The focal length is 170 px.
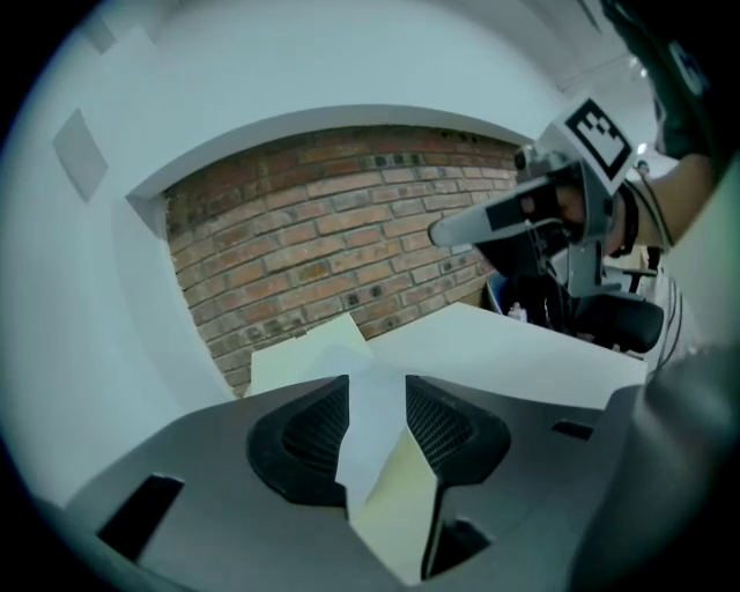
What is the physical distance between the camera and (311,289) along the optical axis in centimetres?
49.4

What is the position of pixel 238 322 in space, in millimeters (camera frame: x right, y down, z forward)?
(-401, 83, 445)

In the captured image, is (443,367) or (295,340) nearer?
(443,367)

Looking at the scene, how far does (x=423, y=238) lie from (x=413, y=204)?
0.402 ft

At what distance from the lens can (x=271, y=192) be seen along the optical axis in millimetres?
419

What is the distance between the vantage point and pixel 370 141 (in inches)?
18.31

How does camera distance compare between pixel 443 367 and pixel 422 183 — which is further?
pixel 422 183

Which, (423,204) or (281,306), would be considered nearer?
(281,306)

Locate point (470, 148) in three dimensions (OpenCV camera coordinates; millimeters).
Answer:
(421, -634, 569)

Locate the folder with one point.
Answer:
(399,510)

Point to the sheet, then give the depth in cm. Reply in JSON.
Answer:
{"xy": [372, 399], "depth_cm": 32.0}

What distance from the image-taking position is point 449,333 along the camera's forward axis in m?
0.470

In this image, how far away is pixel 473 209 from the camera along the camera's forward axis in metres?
0.114

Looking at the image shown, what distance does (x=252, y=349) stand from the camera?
0.467m

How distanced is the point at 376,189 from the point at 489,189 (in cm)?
54.1

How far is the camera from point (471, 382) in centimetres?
30.0

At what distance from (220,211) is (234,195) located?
0.060m

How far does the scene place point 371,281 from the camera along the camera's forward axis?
541 millimetres

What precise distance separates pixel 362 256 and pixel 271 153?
42.8 cm
